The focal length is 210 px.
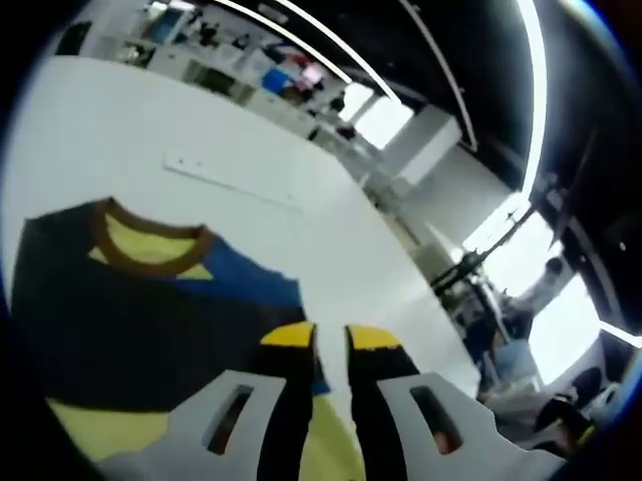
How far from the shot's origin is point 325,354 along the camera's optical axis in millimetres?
221

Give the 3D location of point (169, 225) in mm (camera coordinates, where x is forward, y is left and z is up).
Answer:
(184, 174, 9)

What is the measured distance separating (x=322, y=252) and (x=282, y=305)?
160mm

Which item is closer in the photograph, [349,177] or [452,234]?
[349,177]

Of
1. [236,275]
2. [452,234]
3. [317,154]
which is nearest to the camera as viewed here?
[236,275]

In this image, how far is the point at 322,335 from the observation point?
0.241m

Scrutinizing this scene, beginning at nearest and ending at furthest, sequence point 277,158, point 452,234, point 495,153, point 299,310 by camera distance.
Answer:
1. point 299,310
2. point 277,158
3. point 495,153
4. point 452,234

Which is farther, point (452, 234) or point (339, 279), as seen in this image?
point (452, 234)

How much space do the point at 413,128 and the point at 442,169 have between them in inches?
54.55

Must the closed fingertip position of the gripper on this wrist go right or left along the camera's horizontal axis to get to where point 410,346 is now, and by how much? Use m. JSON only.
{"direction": "right", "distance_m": 0.155}

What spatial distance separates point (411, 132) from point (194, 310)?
4744 mm

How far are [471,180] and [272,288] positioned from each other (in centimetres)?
525.4

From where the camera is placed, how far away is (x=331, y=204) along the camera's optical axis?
56.4cm

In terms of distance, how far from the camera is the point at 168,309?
136 millimetres

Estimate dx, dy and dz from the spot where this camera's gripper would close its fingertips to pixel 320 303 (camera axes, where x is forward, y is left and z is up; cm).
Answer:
(15.7, 0.9, -4.3)

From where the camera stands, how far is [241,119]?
590 mm

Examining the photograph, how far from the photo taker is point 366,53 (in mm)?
3778

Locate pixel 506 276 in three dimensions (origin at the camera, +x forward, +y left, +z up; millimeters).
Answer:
(2903, -3304, -778)

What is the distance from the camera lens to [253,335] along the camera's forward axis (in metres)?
0.177

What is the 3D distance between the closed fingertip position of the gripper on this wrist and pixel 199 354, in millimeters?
113

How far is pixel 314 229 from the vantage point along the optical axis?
410mm

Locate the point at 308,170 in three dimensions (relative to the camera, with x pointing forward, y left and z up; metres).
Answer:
(0.644, 0.064, 0.198)

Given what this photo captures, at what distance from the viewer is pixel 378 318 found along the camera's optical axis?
34.2cm

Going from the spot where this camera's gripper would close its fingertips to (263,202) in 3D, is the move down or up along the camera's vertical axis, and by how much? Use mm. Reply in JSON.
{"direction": "up", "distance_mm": 106}

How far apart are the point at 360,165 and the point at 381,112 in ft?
15.868

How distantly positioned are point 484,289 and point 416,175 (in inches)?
162.96
